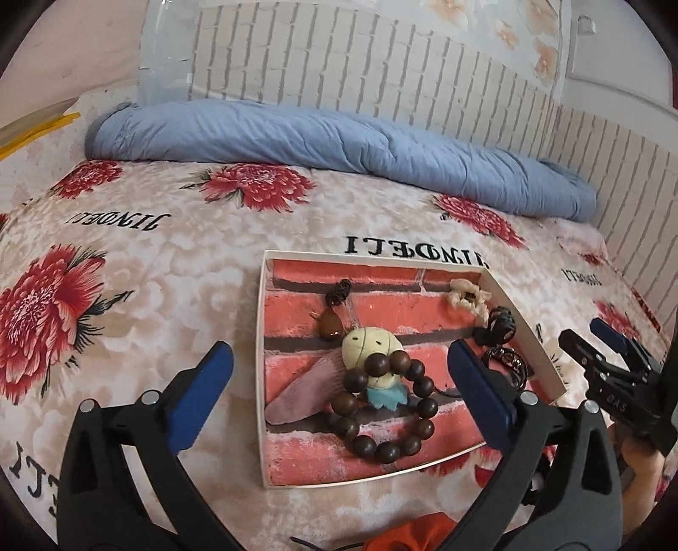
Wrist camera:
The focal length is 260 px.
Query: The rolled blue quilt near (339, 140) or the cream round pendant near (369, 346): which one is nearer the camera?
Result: cream round pendant
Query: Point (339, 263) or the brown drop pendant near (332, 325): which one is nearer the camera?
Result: brown drop pendant near (332, 325)
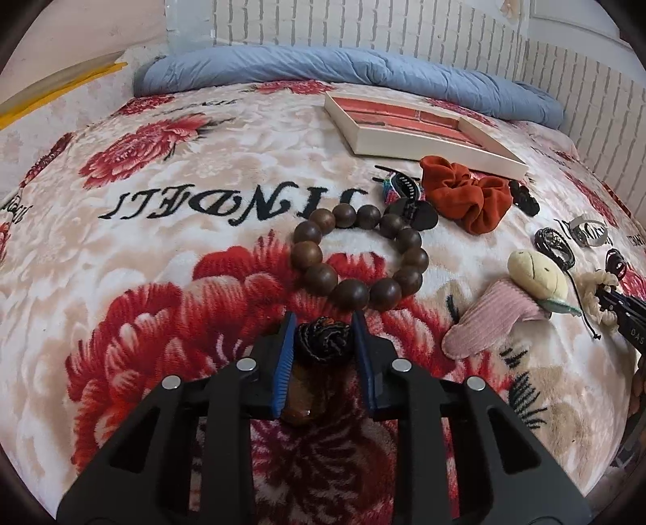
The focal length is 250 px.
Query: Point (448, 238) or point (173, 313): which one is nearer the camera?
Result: point (173, 313)
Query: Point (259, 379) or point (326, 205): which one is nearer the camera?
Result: point (259, 379)
